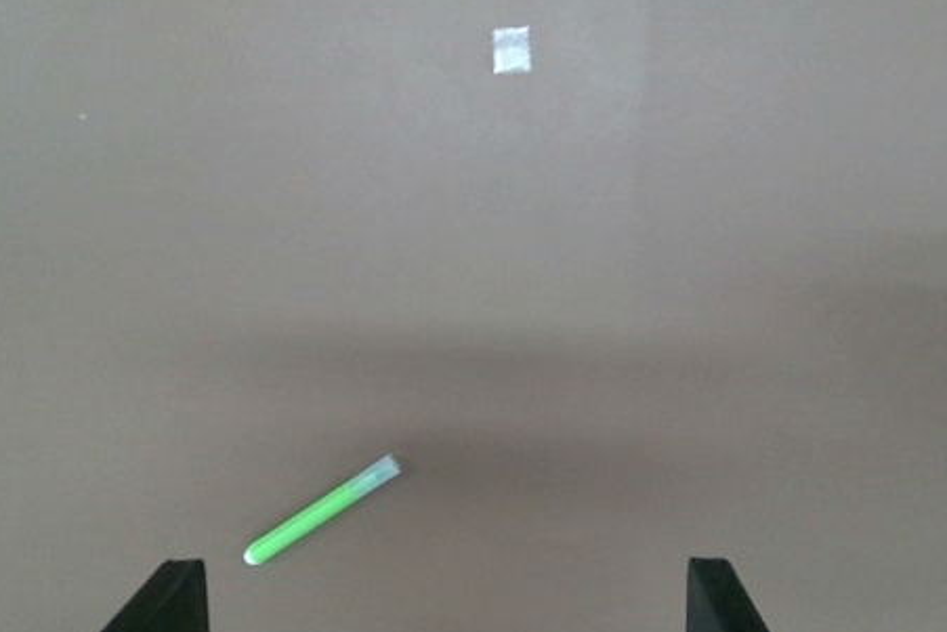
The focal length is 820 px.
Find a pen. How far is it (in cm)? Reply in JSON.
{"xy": [322, 511], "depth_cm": 59.1}
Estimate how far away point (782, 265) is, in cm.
56.9
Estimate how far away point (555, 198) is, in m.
0.566
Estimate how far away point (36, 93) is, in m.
0.565
